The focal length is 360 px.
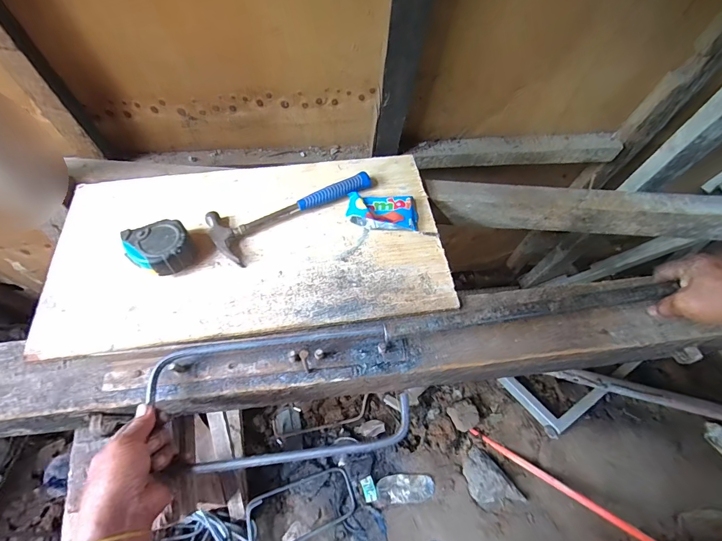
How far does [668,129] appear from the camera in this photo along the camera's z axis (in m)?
0.880

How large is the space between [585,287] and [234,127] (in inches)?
28.51

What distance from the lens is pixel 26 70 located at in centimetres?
56.6

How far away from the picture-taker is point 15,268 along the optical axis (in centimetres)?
108.2

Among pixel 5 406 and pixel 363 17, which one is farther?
pixel 363 17

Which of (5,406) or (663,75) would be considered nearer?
(5,406)

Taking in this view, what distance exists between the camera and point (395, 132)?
771 mm

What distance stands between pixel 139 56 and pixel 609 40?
0.921 metres

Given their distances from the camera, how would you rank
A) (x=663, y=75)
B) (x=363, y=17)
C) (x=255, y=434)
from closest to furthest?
(x=363, y=17) → (x=663, y=75) → (x=255, y=434)

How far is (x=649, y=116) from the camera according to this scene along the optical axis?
0.891 metres

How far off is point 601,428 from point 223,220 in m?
1.322

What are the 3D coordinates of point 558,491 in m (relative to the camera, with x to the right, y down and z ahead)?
(0.595, 0.665, 1.091)

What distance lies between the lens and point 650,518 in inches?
42.08

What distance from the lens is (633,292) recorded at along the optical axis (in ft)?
1.498

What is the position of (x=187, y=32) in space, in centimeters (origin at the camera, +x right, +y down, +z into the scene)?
(-29.0, -39.7, 60.6)

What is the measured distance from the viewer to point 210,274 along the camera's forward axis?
1.746 ft

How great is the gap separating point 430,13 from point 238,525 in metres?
1.290

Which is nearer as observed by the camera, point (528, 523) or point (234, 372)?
point (234, 372)

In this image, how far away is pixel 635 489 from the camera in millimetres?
1111

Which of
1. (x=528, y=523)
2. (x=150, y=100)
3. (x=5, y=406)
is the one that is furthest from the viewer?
(x=528, y=523)

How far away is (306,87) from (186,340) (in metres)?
0.525

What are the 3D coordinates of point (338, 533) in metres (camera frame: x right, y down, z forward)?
(-0.065, 0.758, 1.047)

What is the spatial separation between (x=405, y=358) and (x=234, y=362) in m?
0.224
